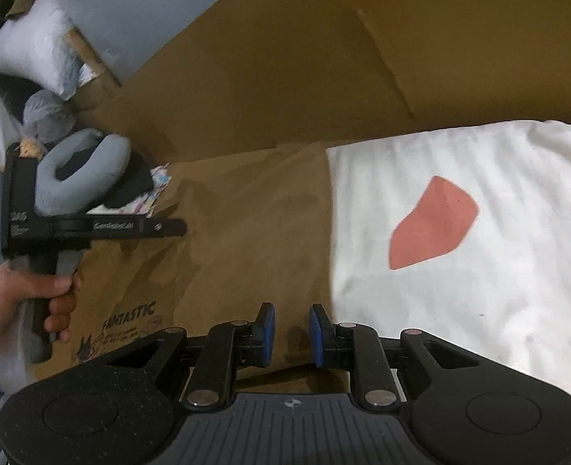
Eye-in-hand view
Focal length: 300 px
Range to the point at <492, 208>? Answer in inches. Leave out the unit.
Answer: 6.5
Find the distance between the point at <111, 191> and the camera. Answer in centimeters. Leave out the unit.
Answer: 55.6
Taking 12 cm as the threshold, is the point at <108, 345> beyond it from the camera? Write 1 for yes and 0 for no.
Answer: 1
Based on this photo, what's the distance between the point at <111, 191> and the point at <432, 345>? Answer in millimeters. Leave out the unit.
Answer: 643
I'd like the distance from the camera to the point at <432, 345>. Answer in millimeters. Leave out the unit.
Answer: 78
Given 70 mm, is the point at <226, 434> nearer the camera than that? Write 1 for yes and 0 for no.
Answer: 1
